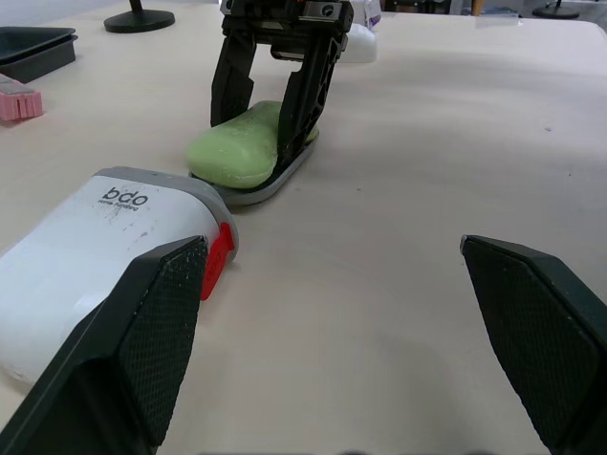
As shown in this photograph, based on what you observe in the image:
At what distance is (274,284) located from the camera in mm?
151

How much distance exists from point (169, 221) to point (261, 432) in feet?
0.250

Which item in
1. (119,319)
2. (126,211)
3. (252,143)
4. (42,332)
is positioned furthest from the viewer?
(252,143)

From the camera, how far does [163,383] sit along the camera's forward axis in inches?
2.81

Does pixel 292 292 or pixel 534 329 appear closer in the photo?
pixel 534 329

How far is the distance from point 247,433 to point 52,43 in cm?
43.2

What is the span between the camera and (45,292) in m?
0.116

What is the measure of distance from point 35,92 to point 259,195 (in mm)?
234

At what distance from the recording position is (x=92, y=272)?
120mm

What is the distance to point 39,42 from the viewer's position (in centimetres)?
36.7

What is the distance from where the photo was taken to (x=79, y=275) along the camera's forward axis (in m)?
0.119

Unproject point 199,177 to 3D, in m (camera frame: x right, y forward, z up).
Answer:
(-0.057, 0.205, 0.028)

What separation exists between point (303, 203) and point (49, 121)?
22.7 cm

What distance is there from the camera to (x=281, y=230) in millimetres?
178

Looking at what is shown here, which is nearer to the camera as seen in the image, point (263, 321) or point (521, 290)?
point (521, 290)

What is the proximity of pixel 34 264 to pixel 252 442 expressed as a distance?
0.091 m

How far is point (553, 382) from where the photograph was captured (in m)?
0.067

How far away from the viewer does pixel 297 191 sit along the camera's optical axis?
0.203 m

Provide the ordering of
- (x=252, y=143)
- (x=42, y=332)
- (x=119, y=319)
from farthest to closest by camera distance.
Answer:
(x=252, y=143) > (x=42, y=332) > (x=119, y=319)

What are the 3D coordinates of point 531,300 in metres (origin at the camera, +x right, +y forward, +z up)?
(0.044, 0.073, -0.014)

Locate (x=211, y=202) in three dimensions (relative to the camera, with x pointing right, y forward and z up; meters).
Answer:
(-0.035, 0.146, 0.010)
